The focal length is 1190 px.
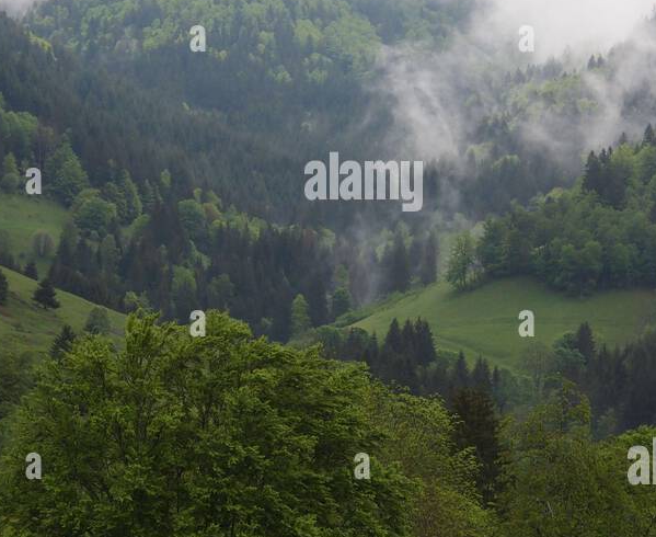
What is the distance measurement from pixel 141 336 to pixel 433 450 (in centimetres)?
2865

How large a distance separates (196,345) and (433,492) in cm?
1906

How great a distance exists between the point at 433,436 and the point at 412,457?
16.1ft

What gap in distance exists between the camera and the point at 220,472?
130ft

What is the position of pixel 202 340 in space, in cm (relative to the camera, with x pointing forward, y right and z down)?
(4341, -457, 262)

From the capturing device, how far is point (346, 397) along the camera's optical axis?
44249 mm

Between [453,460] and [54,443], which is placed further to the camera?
[453,460]

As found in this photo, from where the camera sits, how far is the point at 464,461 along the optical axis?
71586 millimetres

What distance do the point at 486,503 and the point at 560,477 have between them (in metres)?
43.8

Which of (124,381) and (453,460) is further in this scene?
(453,460)

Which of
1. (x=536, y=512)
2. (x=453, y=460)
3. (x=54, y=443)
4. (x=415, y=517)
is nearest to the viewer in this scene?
(x=536, y=512)

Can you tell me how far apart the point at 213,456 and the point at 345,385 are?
7.04m

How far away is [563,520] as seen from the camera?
1368 inches

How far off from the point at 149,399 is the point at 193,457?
302cm

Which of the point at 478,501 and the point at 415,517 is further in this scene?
the point at 478,501

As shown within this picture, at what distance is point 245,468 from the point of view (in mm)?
40311

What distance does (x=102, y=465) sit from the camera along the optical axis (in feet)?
137

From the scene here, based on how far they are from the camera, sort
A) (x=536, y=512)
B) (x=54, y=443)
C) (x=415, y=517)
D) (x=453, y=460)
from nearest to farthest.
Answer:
(x=536, y=512), (x=54, y=443), (x=415, y=517), (x=453, y=460)

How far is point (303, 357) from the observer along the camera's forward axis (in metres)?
44.3

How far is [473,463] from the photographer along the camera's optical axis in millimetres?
72136

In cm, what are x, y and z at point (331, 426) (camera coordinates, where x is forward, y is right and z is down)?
(4273, 13, 568)

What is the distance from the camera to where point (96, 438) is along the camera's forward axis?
4097cm

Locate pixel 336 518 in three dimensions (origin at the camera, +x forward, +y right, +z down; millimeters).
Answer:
(41495, 313, 8692)
